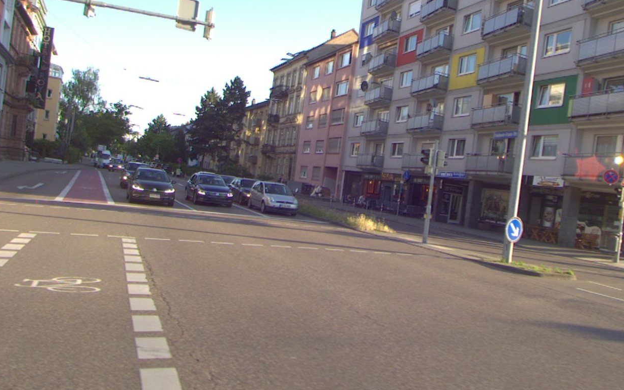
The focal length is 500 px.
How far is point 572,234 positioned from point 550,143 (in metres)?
4.87

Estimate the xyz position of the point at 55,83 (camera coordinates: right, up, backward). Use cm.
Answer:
(-3449, 1450, -6834)

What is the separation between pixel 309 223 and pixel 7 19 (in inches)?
1402

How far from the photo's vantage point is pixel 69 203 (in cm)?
1799

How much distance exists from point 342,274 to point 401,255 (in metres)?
4.71

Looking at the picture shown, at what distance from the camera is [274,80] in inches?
2880

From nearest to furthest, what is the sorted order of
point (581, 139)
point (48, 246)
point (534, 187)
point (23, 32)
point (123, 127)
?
point (48, 246)
point (581, 139)
point (534, 187)
point (23, 32)
point (123, 127)

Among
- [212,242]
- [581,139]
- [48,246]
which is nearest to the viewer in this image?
[48,246]

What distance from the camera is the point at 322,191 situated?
52616 millimetres

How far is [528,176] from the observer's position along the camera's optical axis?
27800 mm

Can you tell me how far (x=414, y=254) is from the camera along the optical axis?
1370 cm

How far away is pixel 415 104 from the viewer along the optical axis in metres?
39.0

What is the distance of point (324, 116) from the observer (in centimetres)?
5549

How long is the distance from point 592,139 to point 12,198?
26.0m

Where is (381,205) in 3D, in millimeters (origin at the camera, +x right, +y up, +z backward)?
(5728, -788, -40729)

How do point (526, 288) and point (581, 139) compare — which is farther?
point (581, 139)

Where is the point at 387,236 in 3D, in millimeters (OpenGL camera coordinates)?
(2836, -1486, -18671)

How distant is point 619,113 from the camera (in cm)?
2227

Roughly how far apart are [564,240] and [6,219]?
2454 cm

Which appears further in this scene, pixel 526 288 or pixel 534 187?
pixel 534 187

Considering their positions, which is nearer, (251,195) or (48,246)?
(48,246)

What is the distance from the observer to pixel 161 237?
1119 centimetres

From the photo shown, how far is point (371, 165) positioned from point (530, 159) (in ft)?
53.3
